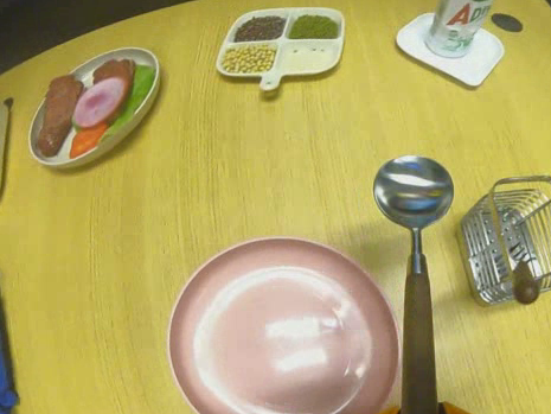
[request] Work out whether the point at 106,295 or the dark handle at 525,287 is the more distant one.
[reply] The point at 106,295
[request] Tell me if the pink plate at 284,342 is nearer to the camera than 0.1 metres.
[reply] Nope
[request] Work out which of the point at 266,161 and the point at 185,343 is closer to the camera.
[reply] The point at 185,343
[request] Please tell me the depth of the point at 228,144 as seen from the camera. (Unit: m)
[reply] 0.432 metres
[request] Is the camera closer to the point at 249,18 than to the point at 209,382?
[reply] Nope
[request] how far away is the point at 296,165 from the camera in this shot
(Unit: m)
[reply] 0.411 metres
